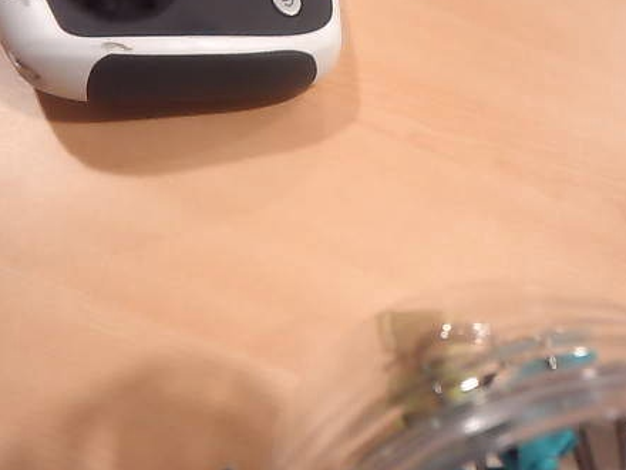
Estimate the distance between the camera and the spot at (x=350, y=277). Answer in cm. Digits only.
29.6
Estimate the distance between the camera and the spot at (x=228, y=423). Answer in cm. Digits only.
26.8
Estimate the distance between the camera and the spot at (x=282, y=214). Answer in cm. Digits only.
30.0
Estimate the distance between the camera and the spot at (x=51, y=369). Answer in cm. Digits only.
26.5
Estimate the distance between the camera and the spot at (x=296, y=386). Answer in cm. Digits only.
27.7
